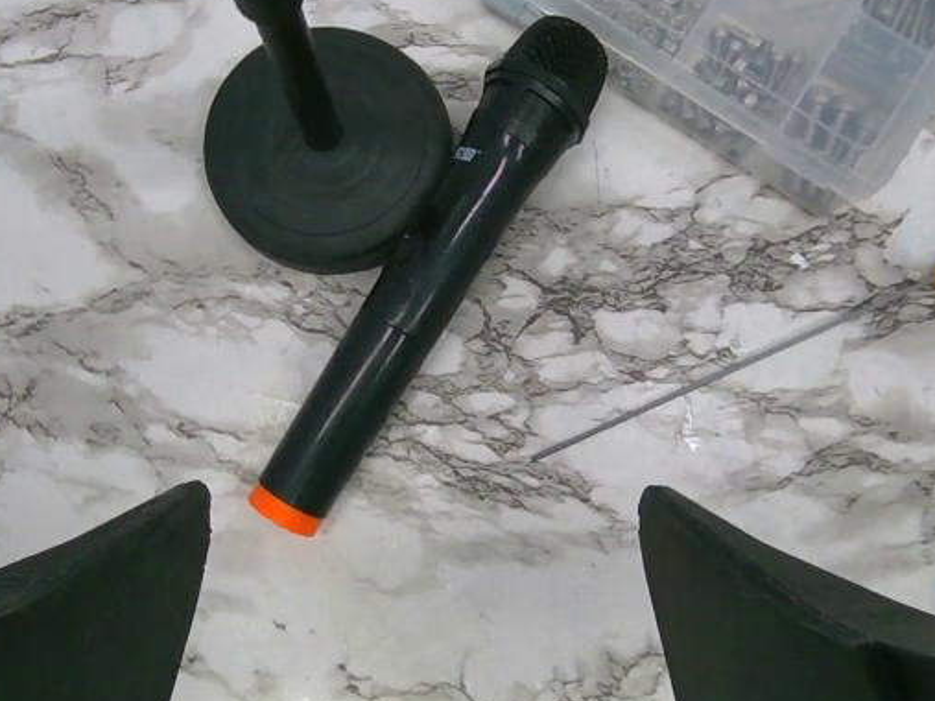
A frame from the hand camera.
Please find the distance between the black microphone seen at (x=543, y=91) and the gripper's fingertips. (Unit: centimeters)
Straight-line range from the fingertips to the black microphone: 20.9 cm.
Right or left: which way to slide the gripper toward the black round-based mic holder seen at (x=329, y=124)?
The side of the gripper that the black round-based mic holder is on is the left.
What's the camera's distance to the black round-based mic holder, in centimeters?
The depth of the black round-based mic holder is 29.6 cm.
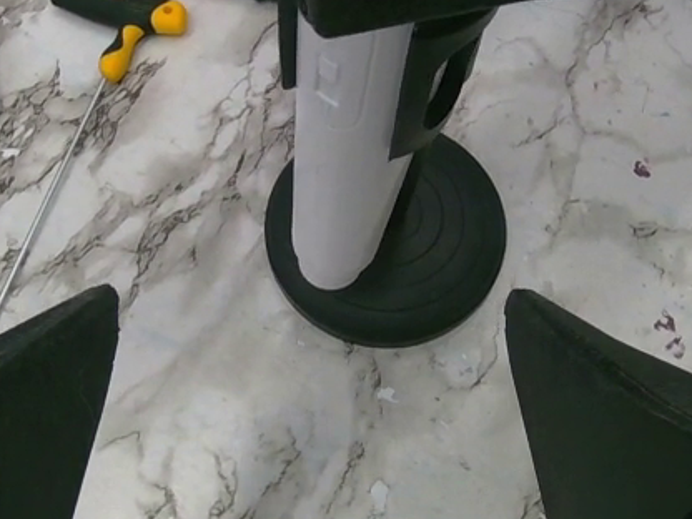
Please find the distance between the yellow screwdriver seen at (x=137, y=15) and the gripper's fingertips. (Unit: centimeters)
Straight-line range from the fingertips to the yellow screwdriver seen at (x=137, y=15): 25.8 cm.
